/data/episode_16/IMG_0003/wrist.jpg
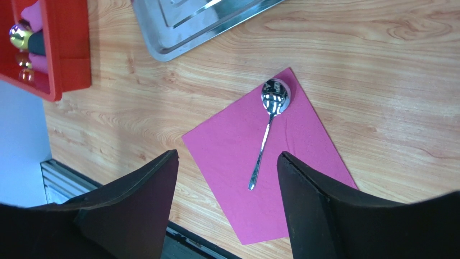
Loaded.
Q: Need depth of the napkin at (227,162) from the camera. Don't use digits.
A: Thirty-five centimetres.
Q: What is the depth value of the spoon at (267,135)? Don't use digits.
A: Thirty centimetres.
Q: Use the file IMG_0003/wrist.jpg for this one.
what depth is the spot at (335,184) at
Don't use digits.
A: Nine centimetres.
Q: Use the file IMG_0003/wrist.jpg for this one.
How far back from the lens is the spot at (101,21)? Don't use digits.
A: Forty centimetres.
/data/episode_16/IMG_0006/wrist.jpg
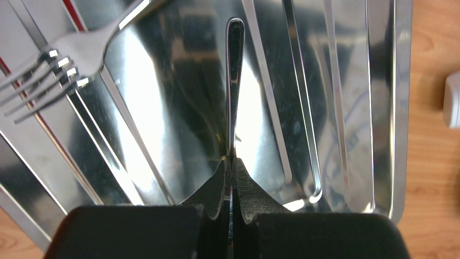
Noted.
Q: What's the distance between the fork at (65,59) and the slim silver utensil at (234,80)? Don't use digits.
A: Nine centimetres.
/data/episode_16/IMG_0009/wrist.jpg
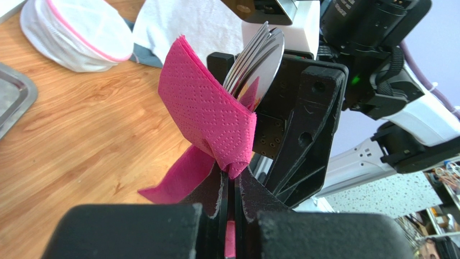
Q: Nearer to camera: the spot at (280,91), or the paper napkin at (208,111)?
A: The paper napkin at (208,111).
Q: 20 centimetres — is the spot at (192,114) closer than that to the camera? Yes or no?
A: Yes.
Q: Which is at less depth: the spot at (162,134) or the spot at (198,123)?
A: The spot at (198,123).
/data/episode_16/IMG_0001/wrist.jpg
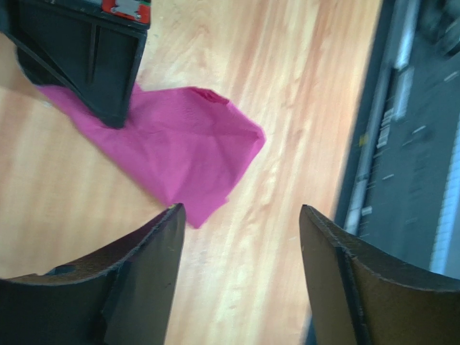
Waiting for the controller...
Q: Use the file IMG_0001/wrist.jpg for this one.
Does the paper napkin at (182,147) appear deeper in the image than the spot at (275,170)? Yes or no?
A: No.
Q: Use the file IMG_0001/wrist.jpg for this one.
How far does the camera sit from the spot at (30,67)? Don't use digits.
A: Twenty centimetres.
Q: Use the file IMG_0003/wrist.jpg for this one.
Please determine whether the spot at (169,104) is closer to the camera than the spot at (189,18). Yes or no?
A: No.
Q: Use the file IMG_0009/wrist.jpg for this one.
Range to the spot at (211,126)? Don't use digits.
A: Eleven centimetres.
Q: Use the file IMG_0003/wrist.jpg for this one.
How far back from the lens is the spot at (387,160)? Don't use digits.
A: Twenty-five centimetres.
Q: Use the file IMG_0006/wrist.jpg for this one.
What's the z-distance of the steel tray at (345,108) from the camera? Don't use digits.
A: Sixteen centimetres.
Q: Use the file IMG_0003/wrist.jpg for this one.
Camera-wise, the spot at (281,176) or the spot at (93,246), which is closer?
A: The spot at (93,246).
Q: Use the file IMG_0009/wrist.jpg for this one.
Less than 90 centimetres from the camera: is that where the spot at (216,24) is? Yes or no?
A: Yes.
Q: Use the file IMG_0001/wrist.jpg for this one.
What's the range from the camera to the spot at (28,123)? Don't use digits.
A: Twenty-one centimetres.
